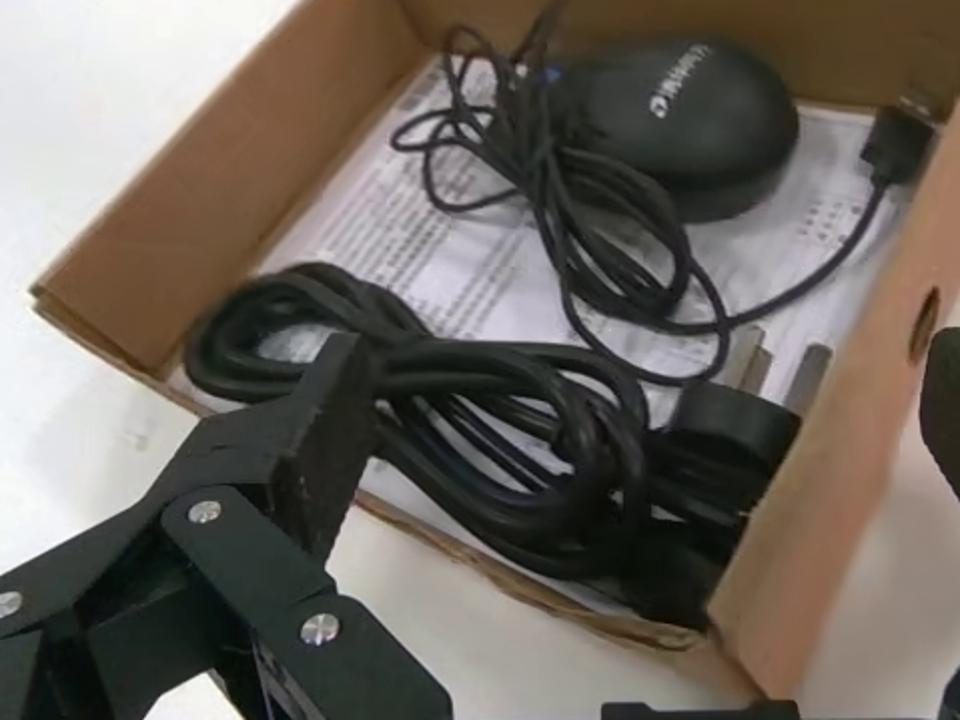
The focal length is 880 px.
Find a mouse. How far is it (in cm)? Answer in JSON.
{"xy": [686, 107], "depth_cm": 23.9}
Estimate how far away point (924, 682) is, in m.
0.17
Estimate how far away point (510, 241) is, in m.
0.28
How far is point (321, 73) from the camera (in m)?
0.32
